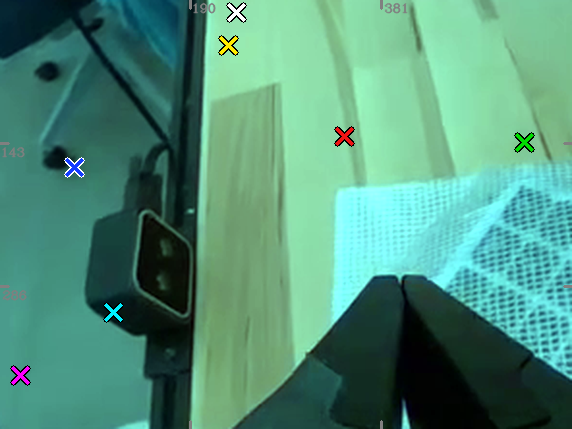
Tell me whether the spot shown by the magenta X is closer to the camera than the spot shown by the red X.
nope

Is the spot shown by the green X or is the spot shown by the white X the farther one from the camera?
spot shown by the white X

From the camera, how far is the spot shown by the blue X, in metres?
1.843

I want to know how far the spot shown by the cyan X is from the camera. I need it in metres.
0.285

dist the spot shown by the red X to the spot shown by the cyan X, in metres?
0.149

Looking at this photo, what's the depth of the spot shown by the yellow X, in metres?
0.414

